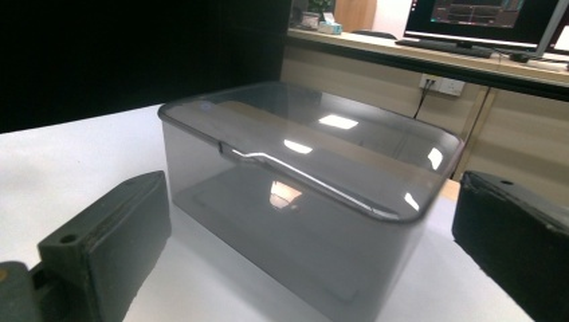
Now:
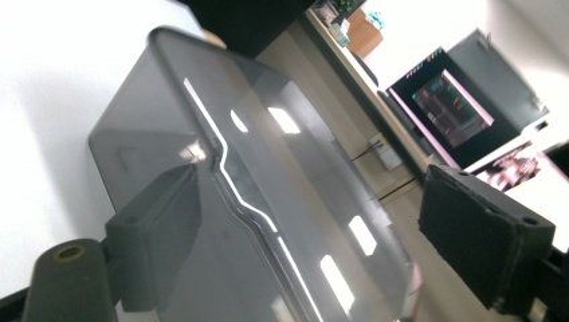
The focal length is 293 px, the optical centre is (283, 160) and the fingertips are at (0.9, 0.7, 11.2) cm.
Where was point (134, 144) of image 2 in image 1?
[203, 189]
